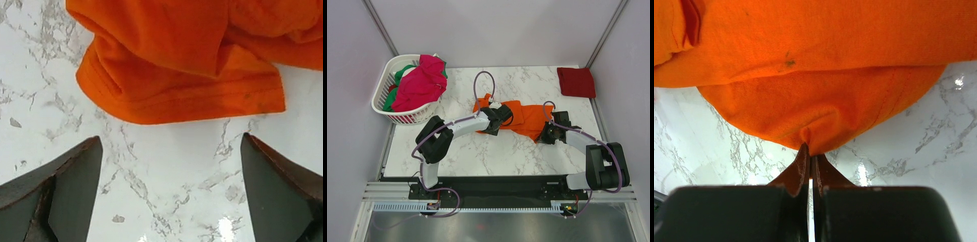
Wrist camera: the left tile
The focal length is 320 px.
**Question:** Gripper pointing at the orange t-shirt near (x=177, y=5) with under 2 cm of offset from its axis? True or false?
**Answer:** False

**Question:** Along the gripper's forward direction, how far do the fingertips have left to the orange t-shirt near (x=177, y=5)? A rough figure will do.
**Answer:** 4 cm

